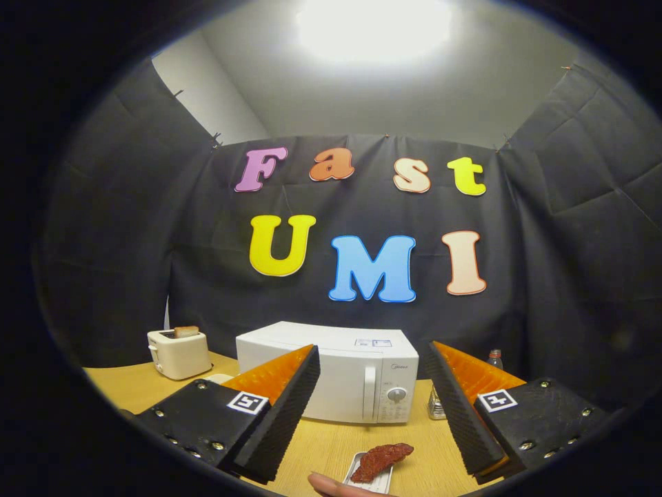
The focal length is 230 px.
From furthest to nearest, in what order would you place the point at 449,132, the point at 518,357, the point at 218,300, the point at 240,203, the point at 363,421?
the point at 449,132, the point at 240,203, the point at 218,300, the point at 518,357, the point at 363,421

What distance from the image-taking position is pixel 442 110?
1.64 meters

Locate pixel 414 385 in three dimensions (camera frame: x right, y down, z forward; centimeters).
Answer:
(15.5, 32.3, 35.9)

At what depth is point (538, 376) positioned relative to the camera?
38.2 centimetres

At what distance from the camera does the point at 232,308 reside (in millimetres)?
897

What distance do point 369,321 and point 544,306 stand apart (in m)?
0.67

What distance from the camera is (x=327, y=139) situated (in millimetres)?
1170

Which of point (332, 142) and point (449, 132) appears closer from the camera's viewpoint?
point (332, 142)

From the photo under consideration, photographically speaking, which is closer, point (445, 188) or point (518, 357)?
point (518, 357)

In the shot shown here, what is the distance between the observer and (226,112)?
1622 millimetres

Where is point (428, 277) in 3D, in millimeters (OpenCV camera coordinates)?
(370, 129, 799)

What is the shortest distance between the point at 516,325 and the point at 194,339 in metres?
1.13

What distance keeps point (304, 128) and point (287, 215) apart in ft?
6.26

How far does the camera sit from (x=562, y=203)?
1.580ft

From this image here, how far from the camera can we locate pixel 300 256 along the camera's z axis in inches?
36.85

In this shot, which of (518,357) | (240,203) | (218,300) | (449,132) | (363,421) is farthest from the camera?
(449,132)

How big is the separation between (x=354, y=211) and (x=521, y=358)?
0.99 meters

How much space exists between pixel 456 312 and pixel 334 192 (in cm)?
78.7

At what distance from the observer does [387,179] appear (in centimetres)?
100.4

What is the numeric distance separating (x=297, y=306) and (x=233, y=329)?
0.33 m

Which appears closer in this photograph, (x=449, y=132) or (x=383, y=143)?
(x=383, y=143)

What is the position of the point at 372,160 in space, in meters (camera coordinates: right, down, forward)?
(0.194, -0.518, 1.064)

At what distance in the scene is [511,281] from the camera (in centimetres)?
65.7
